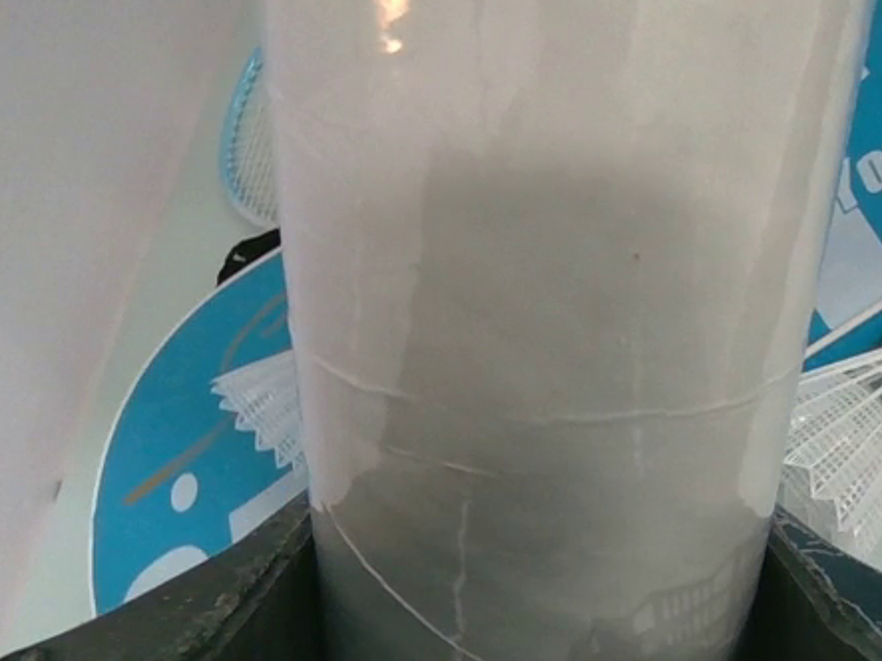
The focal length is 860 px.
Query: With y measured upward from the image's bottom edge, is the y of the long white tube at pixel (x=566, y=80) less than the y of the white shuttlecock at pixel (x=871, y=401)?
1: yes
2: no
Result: 2: no
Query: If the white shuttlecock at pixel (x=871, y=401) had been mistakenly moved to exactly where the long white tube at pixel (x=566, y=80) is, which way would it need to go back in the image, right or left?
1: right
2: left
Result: 1: right
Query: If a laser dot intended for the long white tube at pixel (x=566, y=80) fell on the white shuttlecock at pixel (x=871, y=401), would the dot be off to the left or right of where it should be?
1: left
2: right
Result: 2: right
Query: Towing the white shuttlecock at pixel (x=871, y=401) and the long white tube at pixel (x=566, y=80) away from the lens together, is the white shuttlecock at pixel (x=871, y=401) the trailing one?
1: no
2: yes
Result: 1: no
